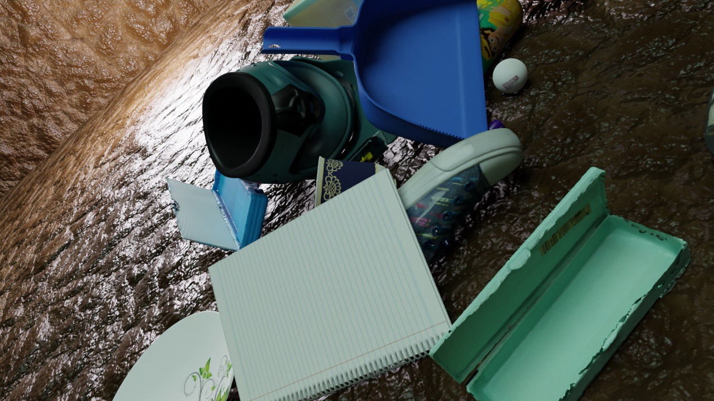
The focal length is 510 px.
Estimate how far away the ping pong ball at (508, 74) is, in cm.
61.1
